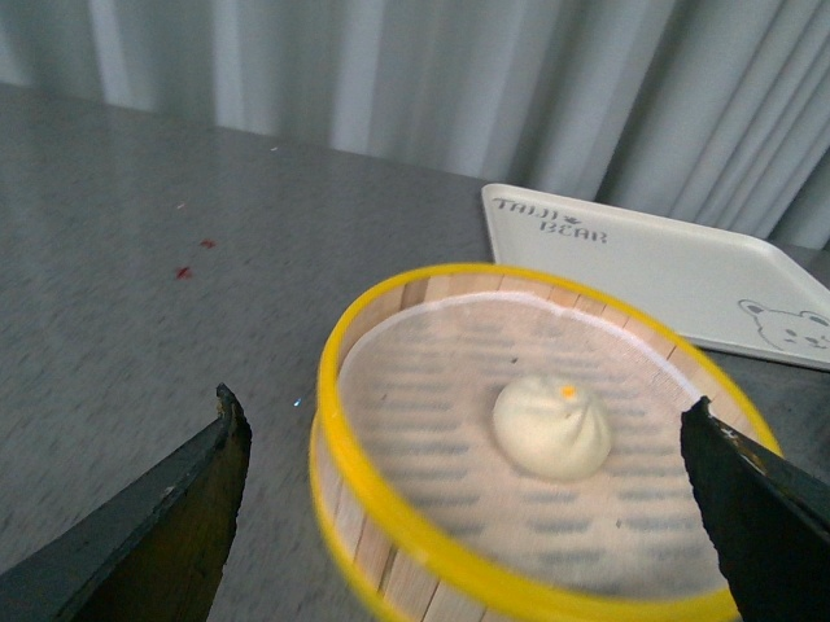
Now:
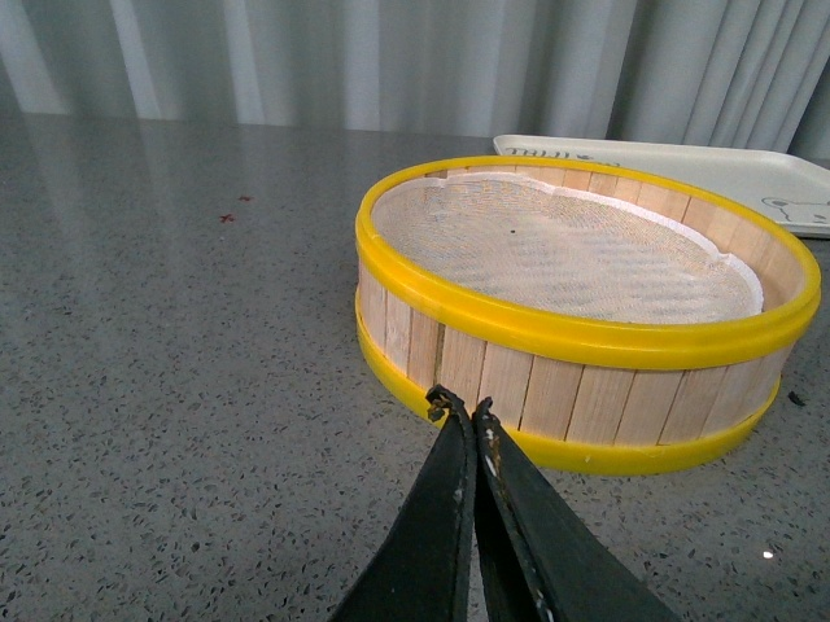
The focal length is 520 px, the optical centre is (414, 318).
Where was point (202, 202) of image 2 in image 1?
[160, 245]
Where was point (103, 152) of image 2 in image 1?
[58, 152]
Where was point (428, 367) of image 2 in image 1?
[376, 572]
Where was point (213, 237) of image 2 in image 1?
[165, 301]
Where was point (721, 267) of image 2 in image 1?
hidden
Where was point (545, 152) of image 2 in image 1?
[533, 208]
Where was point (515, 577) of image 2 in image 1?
on the gripper
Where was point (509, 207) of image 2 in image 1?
[487, 318]
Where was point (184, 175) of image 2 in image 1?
[146, 199]
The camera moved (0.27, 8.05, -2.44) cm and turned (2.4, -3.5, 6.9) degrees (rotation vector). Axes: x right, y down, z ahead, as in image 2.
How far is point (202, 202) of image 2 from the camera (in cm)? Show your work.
Same point in image 1: (160, 245)
Lens distortion: small
With the camera's turn undone = (160, 245) rotated by (-2.4, 3.5, -6.9) degrees = (194, 297)
Parallax in y = 297 - 202 = 95 px
Pixels from centre = 297 - 318 = -21 px
Depth = (focal length * move down - pixels from centre * move ahead) / parallax = (520 * 8.05 - (-21) * (-2.44)) / 95 = (4186 - 51.24) / 95 = 4134.76 / 95 = 43.5 cm
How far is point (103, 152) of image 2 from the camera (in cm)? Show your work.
Same point in image 1: (58, 152)
Lens distortion: small
With the camera's turn undone = (58, 152) rotated by (-2.4, 3.5, -6.9) degrees = (91, 221)
Parallax in y = 221 - 152 = 69 px
Pixels from centre = 221 - 318 = -97 px
Depth = (focal length * move down - pixels from centre * move ahead) / parallax = (520 * 8.05 - (-97) * (-2.44)) / 69 = (4186 - 236.68) / 69 = 3949.32 / 69 = 57.2 cm
